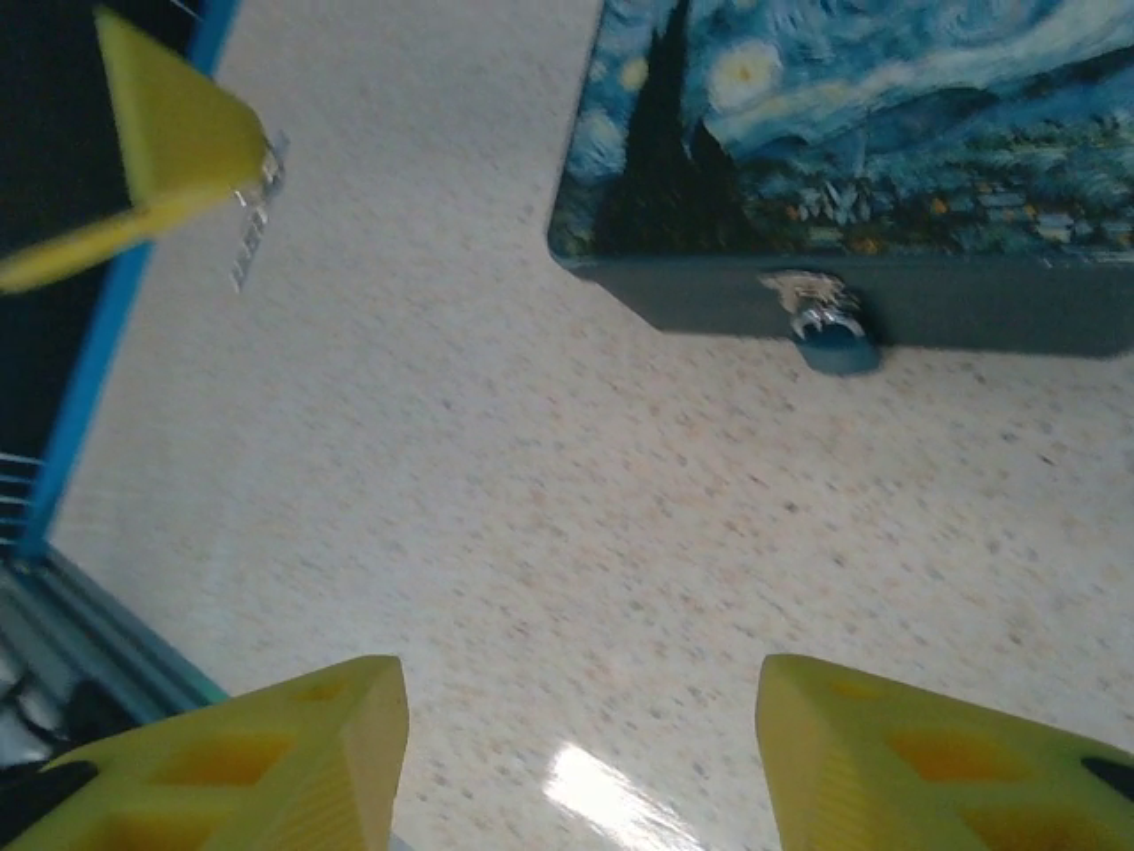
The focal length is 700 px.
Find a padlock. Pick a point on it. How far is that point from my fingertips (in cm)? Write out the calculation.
Where the fingertips would meet: pixel (579, 690), depth: about 9.3 cm
Padlock: pixel (833, 341), depth: about 22.2 cm
Ahead = object depth - fingertip depth = 22.2 - 9.3 = 12.9 cm
Right of the fingertips: about 8.4 cm
Down from the fingertips: about -6.4 cm
Total distance = sqrt(ahead^2 + right^2 + down^2) = sqrt(12.9^2 + 8.4^2 + (-6.4)^2) = 16.7 cm
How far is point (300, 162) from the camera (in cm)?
47.2
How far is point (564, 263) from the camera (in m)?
0.230
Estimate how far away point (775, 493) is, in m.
0.250
